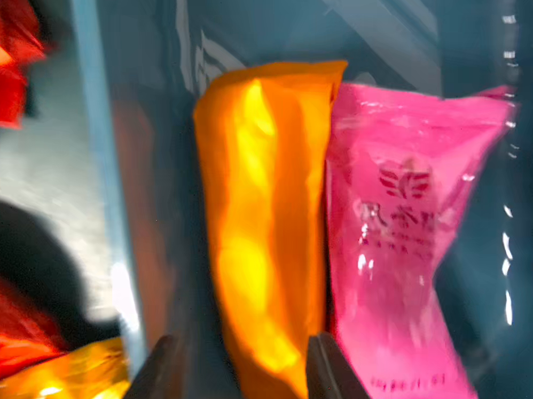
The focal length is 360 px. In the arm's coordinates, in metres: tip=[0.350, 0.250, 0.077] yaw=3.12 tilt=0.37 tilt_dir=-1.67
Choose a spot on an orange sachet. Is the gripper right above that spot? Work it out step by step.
Orange sachet: at (266, 204)
Spot straight below the gripper: (225, 304)
Offset right in the image ≈ 0.013 m
Offset up in the image ≈ 0.034 m
Image right, in the arm's axes = (cos(yaw), sin(yaw)) = (cos(3.12), sin(3.12)) = (-1.000, 0.022)
Image up, in the arm's axes = (-sin(yaw), cos(yaw)) = (-0.022, -1.000)
Move = offset right × image right + offset up × image up = 0.013 × (-1.000, 0.022) + 0.034 × (-0.022, -1.000) = (-0.014, -0.034) m
New position = tip + move = (0.350, 0.250) + (-0.014, -0.034) = (0.336, 0.216) m
Length of the move = √((-0.014)² + (-0.034)²) = 0.037 m
Lined up (within 0.02 m)? 0.037 ≥ 0.02, so no
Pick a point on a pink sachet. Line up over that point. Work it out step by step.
Pink sachet: at (404, 232)
Spot straight below the gripper: (225, 304)
Offset right in the image ≈ 0.062 m
Offset up in the image ≈ 0.024 m
Image right, in the arm's axes = (cos(yaw), sin(yaw)) = (cos(3.12), sin(3.12)) = (-1.000, 0.022)
Image up, in the arm's axes = (-sin(yaw), cos(yaw)) = (-0.022, -1.000)
Move = offset right × image right + offset up × image up = 0.062 × (-1.000, 0.022) + 0.024 × (-0.022, -1.000) = (-0.063, -0.023) m
New position = tip + move = (0.350, 0.250) + (-0.063, -0.023) = (0.287, 0.227) m
Length of the move = √((-0.063)² + (-0.023)²) = 0.067 m
Lined up to begin with (within 0.02 m)? 0.067 ≥ 0.02, so no
